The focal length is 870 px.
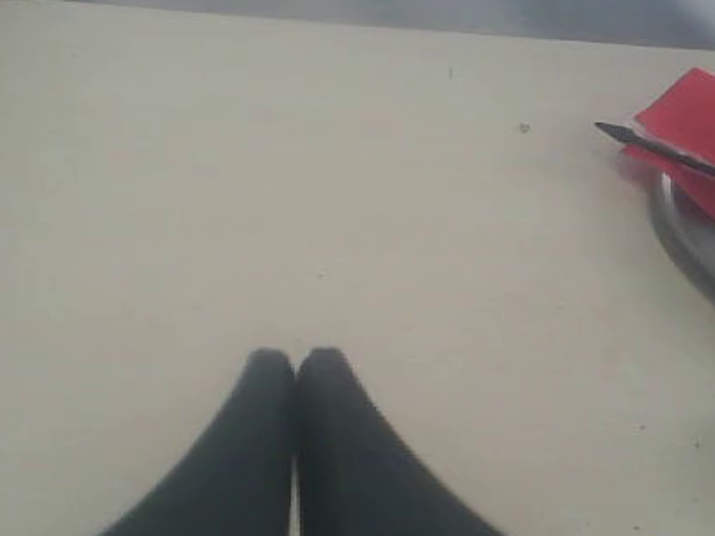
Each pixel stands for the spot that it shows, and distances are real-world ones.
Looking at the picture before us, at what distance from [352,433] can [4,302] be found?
0.330 meters

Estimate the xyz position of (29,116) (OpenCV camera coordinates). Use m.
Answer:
(-0.196, -0.090, 0.508)

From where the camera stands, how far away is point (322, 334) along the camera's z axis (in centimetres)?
39.8

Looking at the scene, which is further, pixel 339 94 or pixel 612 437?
pixel 339 94

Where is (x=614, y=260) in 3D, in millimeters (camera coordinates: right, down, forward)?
(138, -5, 483)

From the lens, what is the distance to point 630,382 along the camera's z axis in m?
0.407

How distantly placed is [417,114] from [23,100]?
254 millimetres

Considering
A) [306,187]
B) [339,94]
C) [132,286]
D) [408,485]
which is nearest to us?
[408,485]

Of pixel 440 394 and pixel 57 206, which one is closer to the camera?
pixel 440 394

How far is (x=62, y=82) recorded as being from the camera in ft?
1.797

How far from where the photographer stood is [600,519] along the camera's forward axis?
1.129 ft

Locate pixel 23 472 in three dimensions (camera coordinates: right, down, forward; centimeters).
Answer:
(-12.0, 7.3, 31.6)

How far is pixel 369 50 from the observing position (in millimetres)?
661

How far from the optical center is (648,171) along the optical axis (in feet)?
1.867

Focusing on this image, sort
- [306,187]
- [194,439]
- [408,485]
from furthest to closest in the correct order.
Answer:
1. [306,187]
2. [194,439]
3. [408,485]

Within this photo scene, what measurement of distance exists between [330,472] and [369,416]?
1.4 cm

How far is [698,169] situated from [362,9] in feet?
2.054

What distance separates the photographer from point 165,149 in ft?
1.649

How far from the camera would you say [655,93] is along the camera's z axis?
2.208 feet

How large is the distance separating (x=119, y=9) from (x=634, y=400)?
47.2 cm

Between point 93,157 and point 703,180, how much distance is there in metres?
0.356

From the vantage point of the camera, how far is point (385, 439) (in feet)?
0.296

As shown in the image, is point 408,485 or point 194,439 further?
point 194,439
